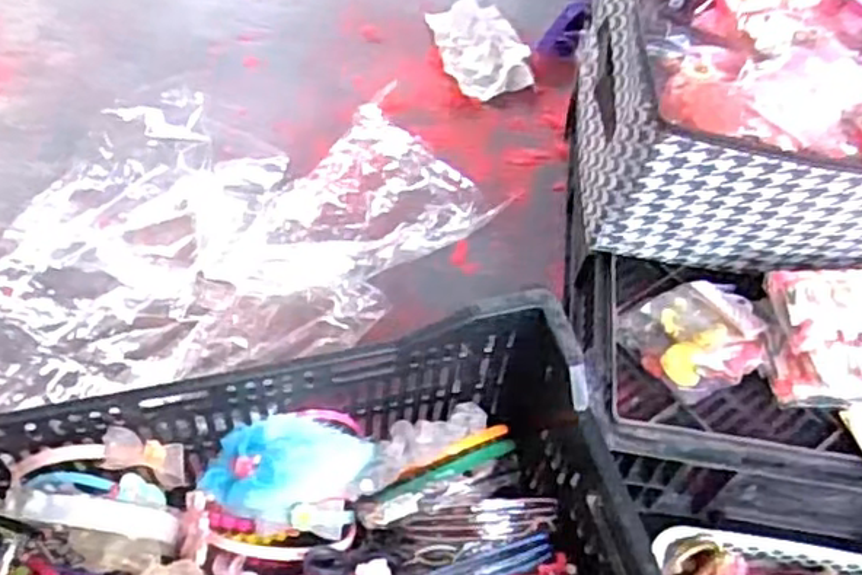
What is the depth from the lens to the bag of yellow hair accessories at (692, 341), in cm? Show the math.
Edges: (640, 365), (754, 308)
Real size parallel to the image plane ≈ 10.3 cm
Apparent size = √((754 - 640)² + (365 - 308)²) = 127 px
Focal length ≈ 840 px
Depth = focal length · real size / apparent size = 840 · 10.3 / 127 = 68.1 cm
